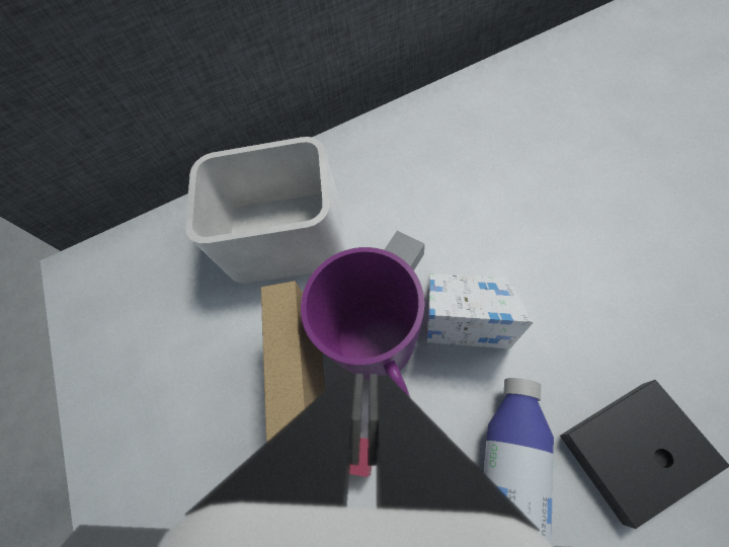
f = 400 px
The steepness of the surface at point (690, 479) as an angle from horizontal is 0 degrees.
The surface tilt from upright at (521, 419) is 62 degrees.
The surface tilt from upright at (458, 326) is 0 degrees.
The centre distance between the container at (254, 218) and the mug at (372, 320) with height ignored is 0.17 metres.
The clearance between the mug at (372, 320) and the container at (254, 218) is 0.05 metres.
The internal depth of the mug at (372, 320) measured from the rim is 0.11 metres.
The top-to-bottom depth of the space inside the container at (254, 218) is 0.09 metres.
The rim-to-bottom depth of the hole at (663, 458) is 0.01 metres.
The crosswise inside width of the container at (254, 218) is 0.09 metres.
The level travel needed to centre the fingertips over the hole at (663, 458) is 0.21 metres.
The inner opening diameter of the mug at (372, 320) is 0.09 metres.
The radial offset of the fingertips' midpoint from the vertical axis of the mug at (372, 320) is 0.09 metres.
